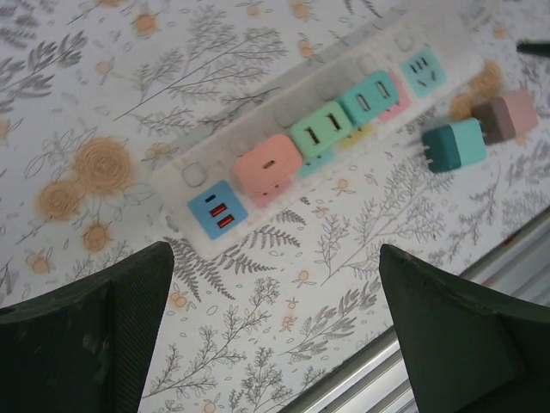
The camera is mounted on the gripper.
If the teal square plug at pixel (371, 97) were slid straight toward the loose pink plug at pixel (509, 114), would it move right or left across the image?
right
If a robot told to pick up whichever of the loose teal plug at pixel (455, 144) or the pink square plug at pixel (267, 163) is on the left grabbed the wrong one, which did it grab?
the loose teal plug
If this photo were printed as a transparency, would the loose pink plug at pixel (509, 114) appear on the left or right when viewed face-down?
left
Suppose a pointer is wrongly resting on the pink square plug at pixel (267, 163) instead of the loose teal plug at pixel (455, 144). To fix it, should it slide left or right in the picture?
right
